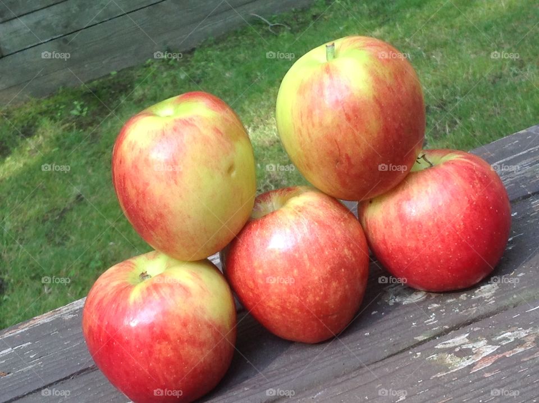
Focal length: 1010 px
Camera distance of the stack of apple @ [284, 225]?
I'd estimate 49.7 centimetres.
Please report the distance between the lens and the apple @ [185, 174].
The camera is 47.9 centimetres from the apple @ [185, 174].
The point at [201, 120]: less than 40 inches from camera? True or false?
true
